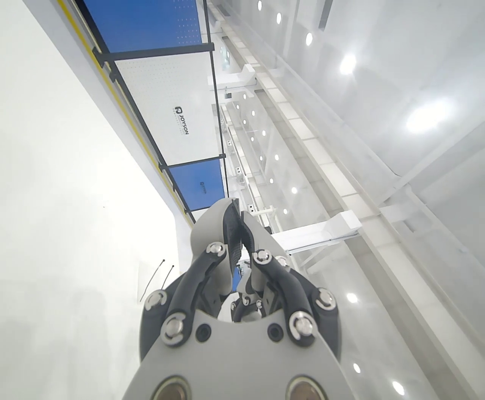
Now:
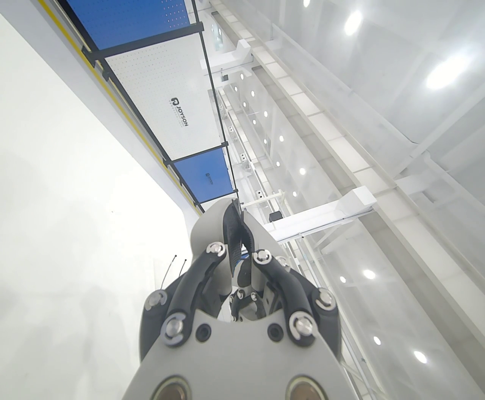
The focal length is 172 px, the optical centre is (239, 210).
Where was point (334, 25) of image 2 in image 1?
[333, 61]
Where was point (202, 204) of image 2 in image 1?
[193, 212]
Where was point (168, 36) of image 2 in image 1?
[180, 51]
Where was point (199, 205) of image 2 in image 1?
[189, 213]
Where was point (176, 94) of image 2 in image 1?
[180, 103]
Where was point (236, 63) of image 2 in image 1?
[240, 83]
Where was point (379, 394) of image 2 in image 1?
out of view
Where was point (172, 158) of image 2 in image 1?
[168, 163]
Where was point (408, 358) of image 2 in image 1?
[386, 388]
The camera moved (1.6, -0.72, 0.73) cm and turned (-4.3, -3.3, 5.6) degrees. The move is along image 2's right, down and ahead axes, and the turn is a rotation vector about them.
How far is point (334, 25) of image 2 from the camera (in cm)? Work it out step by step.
In image 1: (333, 61)
Lens distortion: too large to triangulate
Estimated depth ≈ 316.9 cm
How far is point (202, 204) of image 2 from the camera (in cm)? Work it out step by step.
In image 1: (193, 212)
Lens distortion: small
Without the rotation = (193, 212) rotated by (4.3, 3.3, -5.6) degrees = (203, 203)
Disparity in x = 203 − 202 = 1 px, too small to triangulate
Estimated depth ≈ 390.1 cm
